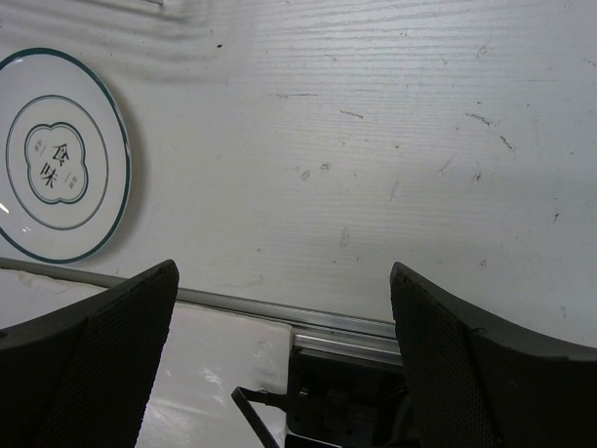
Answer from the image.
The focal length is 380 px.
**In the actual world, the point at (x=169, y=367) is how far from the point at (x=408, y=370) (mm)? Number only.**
266

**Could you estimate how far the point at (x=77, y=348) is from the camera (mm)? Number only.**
81

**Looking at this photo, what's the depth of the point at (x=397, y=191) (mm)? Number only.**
256

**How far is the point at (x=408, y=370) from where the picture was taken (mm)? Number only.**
122

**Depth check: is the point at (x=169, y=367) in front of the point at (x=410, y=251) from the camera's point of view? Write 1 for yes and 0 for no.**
0

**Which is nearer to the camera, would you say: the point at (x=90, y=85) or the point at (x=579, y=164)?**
point at (x=579, y=164)

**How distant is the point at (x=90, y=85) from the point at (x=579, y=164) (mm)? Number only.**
356

